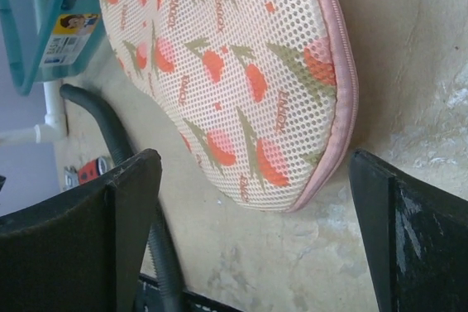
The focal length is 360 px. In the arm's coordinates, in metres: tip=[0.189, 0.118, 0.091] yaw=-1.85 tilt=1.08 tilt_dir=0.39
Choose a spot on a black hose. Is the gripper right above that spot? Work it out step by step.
Black hose: pixel (167, 266)
Where the gripper would land: (312, 144)
Offset right in the image: about -0.220 m
Offset up in the image: about -0.170 m
Image right, in the arm's axes = (cos(yaw), sin(yaw)) = (cos(-1.85), sin(-1.85)) = (-0.276, -0.961)
Image up, in the arm's axes = (-sin(yaw), cos(yaw)) = (0.961, -0.276)
Move = offset right * image right + offset up * image up = -0.220 * (-0.276, -0.961) + (-0.170) * (0.961, -0.276) = (-0.103, 0.258) m
Goal = tip + move = (0.189, 0.118) + (-0.103, 0.258) = (0.086, 0.376) m
Distance to move = sqrt((-0.103)^2 + 0.258^2) = 0.278 m
Lined up (within 0.02 m)? 0.278 >= 0.02, so no
